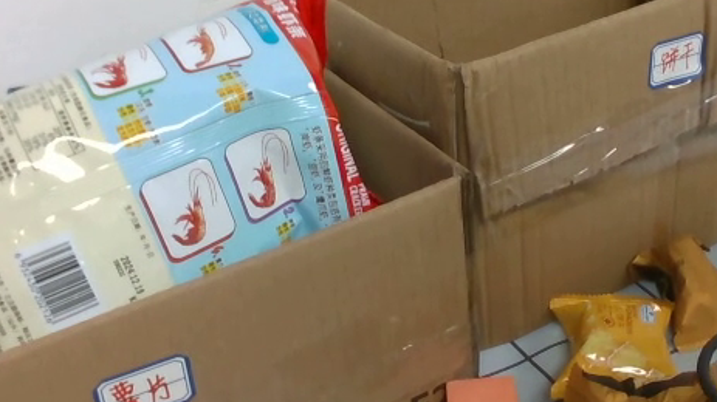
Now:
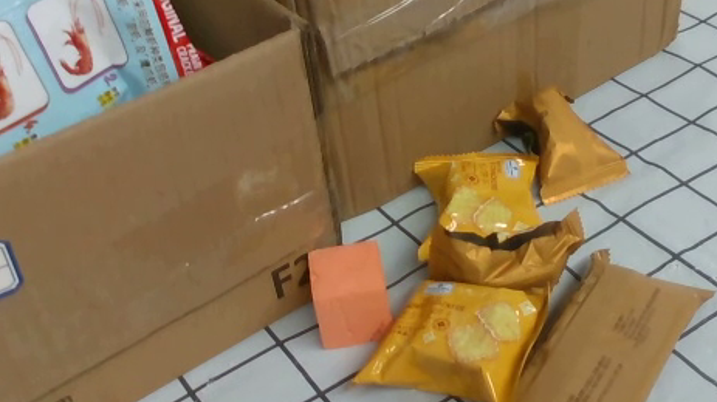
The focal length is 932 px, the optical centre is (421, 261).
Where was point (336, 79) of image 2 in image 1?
[487, 220]
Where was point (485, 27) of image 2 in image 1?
[629, 177]
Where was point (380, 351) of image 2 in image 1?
out of view
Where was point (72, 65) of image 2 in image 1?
[258, 198]
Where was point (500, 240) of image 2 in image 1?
[637, 386]
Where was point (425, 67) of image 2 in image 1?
[569, 212]
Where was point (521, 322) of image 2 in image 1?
out of view
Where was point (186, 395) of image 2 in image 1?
out of view
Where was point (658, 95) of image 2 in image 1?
out of view
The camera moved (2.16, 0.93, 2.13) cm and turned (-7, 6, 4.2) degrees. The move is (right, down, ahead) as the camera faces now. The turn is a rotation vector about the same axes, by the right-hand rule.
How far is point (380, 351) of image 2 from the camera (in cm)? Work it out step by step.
Same point in image 1: out of view, so can't triangulate
Depth by eye ≈ 44.5 cm
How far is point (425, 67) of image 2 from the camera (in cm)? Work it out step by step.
Same point in image 1: (569, 212)
Lens distortion: small
Without the rotation = (569, 212) rotated by (7, -6, -4.2) degrees = (463, 90)
Parallax in x = 463 - 425 = 38 px
Pixels from centre = 463 - 421 = 42 px
Depth = (focal length × move right - pixels from centre × move ahead) / parallax = (932 × 2.16 - 42 × 2.13) / 38 = (2013.12 - 89.46) / 38 = 1923.66 / 38 = 50.6 cm
